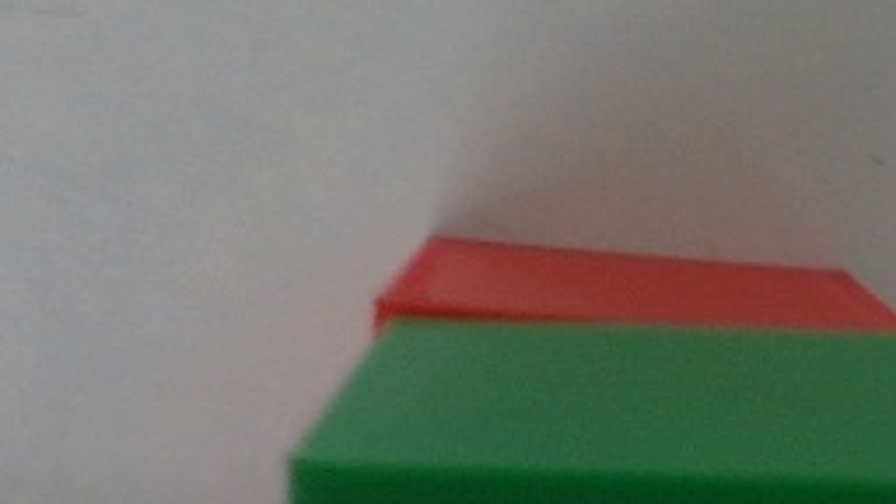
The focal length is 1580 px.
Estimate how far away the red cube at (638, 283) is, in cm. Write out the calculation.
Actual span ≈ 5.3 cm
Edge pixels: (389, 285), (858, 282)
Apparent span = √((858 − 389)² + (285 − 282)²) = 469 px
Distance from the camera = focal length × actual span ÷ apparent span = 1580 × 5.3 ÷ 469 = 17.9 cm
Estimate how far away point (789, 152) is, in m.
0.180
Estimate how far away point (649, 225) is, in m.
0.181
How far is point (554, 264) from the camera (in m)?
0.177
